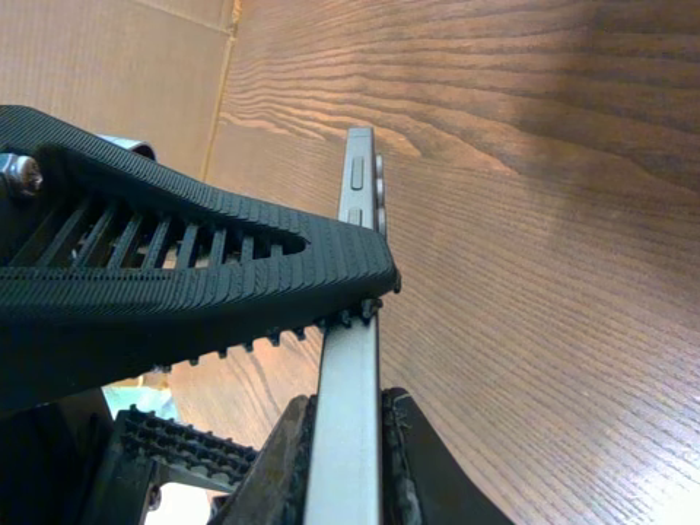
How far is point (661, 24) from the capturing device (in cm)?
18.8

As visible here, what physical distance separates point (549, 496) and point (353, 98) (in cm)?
30.1

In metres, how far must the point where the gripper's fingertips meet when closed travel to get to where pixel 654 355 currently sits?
0.141

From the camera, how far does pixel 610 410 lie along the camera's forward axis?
18.7cm

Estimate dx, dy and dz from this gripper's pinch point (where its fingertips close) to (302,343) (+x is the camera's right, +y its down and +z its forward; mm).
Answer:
(-37, 34, 307)

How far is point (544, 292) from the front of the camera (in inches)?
8.55

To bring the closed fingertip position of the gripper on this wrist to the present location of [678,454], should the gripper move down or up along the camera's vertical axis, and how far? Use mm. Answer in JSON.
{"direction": "down", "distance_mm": 32}

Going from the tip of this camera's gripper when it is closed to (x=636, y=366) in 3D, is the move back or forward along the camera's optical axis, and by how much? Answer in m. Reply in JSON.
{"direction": "forward", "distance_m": 0.087}

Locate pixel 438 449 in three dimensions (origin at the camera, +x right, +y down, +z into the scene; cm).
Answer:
(1.2, 2.7, 6.8)

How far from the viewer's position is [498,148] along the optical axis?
25.0 cm

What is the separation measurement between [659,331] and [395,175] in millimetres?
186

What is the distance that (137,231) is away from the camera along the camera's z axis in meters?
0.082

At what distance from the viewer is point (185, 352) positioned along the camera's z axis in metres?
0.062

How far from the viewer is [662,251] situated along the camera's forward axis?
0.178 meters

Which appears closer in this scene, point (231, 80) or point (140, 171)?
point (140, 171)

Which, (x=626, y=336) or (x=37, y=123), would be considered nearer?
(x=37, y=123)

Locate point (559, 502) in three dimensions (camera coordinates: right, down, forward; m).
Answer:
(0.087, 0.100, 0.200)

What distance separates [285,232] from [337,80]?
36.2cm

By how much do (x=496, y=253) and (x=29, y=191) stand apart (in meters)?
0.210

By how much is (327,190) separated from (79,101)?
1.439ft

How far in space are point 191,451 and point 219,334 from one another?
9.2cm

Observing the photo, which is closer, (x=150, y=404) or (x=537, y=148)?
(x=537, y=148)

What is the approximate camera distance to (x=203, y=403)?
0.612m

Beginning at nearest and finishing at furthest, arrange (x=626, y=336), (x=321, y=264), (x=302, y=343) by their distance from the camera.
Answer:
(x=321, y=264)
(x=626, y=336)
(x=302, y=343)

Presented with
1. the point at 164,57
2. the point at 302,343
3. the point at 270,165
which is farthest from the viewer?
the point at 164,57

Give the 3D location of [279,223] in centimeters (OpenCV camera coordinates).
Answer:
(-1.2, -0.6, 7.9)

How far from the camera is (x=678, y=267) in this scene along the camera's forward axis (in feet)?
0.568
